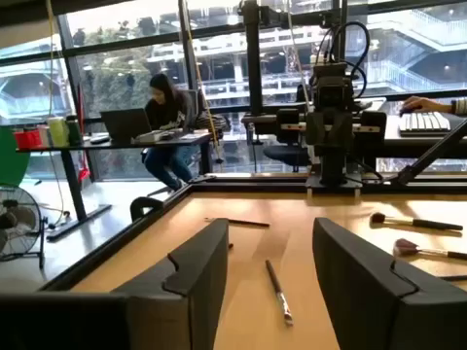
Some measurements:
Question: What is the projected distance from the fingertips to the brush near 277,290 along the approach direction?
Answer: about 23.0 cm

Question: By how much, and which way, is the brush near 277,290 off to the side of the gripper?
Answer: 3.1 cm right

